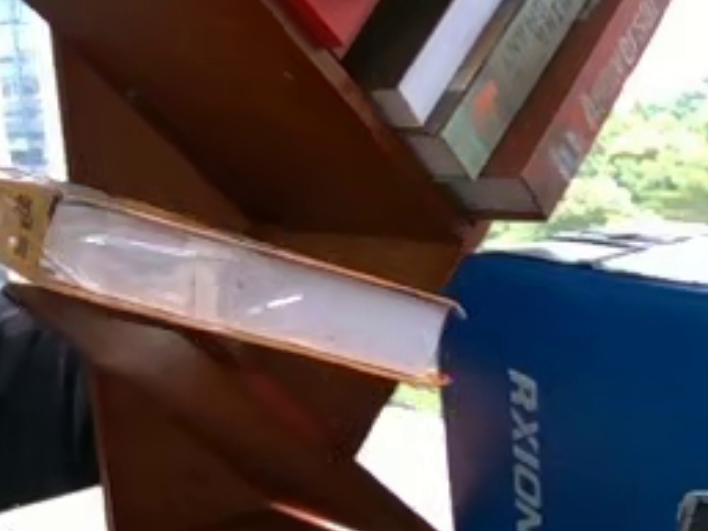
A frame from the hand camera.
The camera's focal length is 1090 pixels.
Prompt: Find the real distance, not the image one, between the surface at (x=560, y=251) and the surface at (x=450, y=103).
A) 2.2 inches
B) 3.2 inches
C) 1.6 inches
D) 1.1 inches
Response: B

Prompt: Guess how far the surface at (x=450, y=213) is from the lens.
A) 20.4 inches
B) 11.5 inches
Response: A

Prompt: Need depth of the surface at (x=560, y=251) from the camera.
A) 17.7 inches
B) 9.8 inches
Response: A

